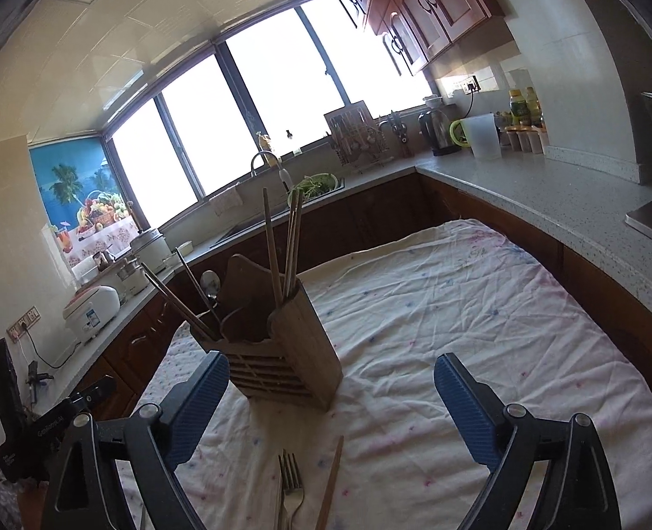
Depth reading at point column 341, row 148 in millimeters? 1468 mm
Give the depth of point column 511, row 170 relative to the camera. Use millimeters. 583 mm
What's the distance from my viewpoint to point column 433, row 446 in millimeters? 190 mm
